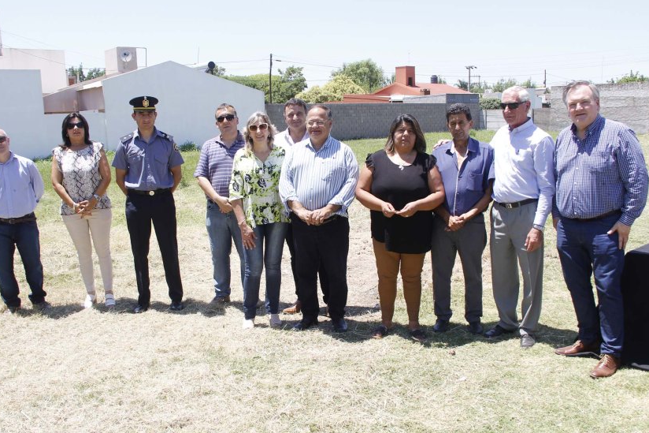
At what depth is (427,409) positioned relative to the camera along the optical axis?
361cm

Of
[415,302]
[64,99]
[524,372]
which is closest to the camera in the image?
[524,372]

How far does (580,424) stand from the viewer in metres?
3.36

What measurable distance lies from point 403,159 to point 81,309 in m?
3.62

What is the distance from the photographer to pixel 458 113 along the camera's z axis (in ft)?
15.0

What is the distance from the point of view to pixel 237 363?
4.39 metres

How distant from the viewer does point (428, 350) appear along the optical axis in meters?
4.53

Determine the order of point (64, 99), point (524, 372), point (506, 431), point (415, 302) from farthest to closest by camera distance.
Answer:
point (64, 99)
point (415, 302)
point (524, 372)
point (506, 431)

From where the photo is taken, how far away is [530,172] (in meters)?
4.36

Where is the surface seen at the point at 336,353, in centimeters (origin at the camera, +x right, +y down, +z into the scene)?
(9, 105, 452)

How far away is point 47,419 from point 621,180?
13.1 ft

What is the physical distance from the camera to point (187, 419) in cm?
361

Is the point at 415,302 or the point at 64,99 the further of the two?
the point at 64,99

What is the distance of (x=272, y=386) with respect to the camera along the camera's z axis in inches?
158

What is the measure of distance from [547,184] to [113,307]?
4.25 m

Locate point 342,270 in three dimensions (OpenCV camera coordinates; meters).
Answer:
(0.15, 0.45, 4.92)

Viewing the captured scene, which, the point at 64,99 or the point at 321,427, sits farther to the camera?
the point at 64,99

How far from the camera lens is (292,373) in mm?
4191

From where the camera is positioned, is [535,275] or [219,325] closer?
[535,275]

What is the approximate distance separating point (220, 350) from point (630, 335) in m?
3.02

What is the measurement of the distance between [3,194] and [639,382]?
558cm

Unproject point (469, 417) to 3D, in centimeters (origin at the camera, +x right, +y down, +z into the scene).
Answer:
(86, 119, 350)

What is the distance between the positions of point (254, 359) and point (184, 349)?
650 millimetres
